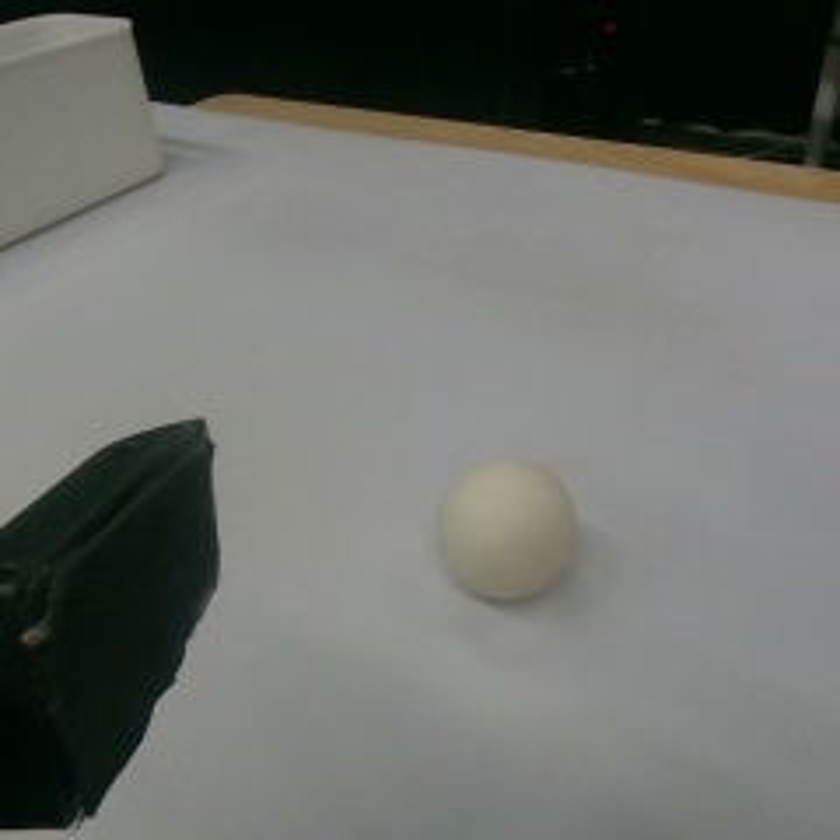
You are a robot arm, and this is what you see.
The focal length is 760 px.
> How far into the scene is the small off-white ball, counting from the camera?
[1] 41.7 cm
[2] 20.2 cm
2
> Does a 7 cm opening suffice to grasp the small off-white ball across its width?
[1] No
[2] Yes
2
